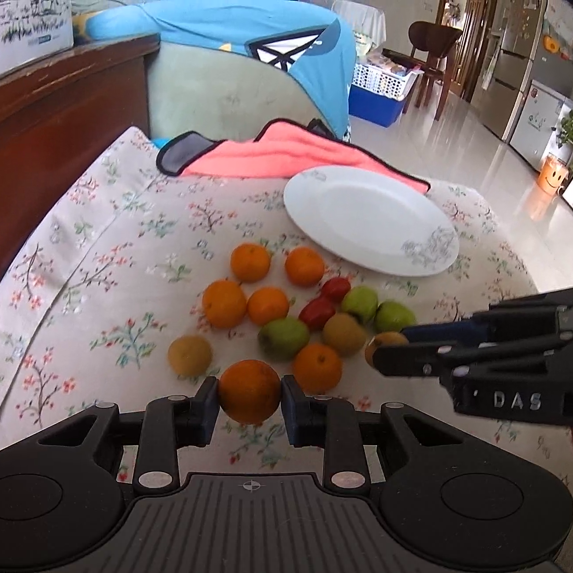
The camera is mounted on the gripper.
**Can you measure the white plate at pixel (368,217) to the pink cloth at pixel (285,150) in inches?**
5.6

**Q: distance between the orange at pixel (251,386) and the yellow-green fruit at pixel (189,355) in inches?**
3.1

**Any idea how wide the yellow-green fruit at pixel (189,355) is in inches?**
1.1

**Camera distance of the white plate in inches?**
13.5

**the depth at the orange at pixel (251,386) in inches?**
5.3

